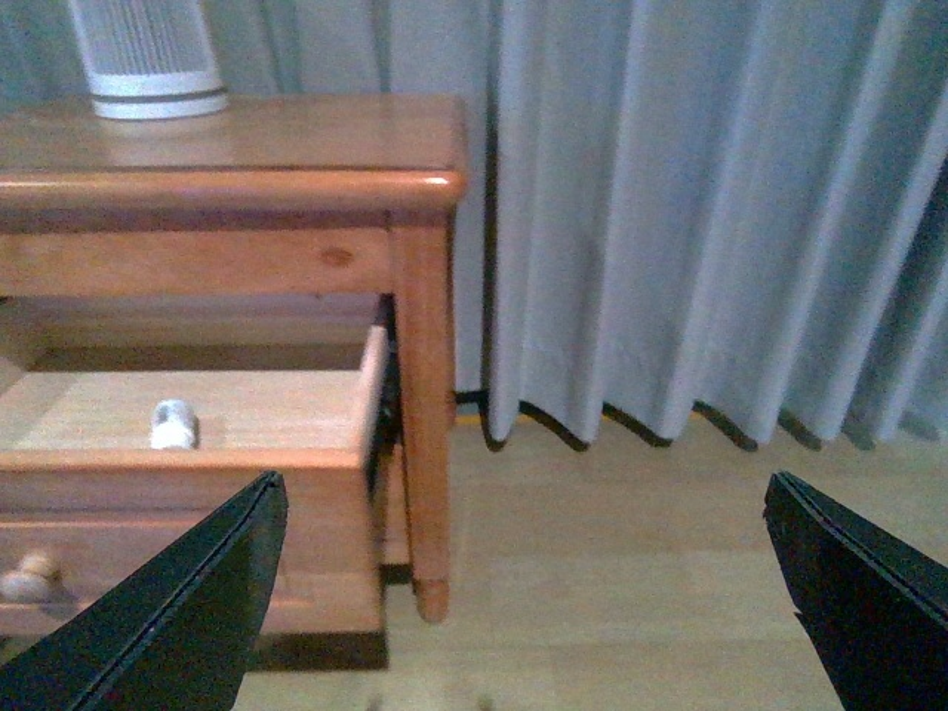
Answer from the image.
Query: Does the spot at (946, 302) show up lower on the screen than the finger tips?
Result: No.
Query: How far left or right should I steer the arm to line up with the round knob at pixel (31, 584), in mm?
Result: Just about 262 millimetres to the left.
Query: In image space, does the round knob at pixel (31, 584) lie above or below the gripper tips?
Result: In the image, the round knob at pixel (31, 584) is below the gripper tips.
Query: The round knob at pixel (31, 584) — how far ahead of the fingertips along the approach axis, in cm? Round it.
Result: Still 15 centimetres.
